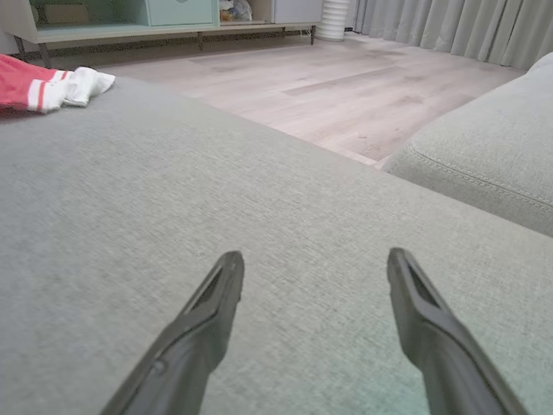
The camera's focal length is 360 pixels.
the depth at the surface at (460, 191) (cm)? About 39.3 cm.
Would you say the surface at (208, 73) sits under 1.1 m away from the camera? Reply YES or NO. NO.
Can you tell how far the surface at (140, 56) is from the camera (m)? About 2.169 m.
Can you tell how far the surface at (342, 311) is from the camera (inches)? About 5.7 in.
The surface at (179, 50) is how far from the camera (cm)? About 234.6 cm.
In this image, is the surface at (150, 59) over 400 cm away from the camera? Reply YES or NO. NO.
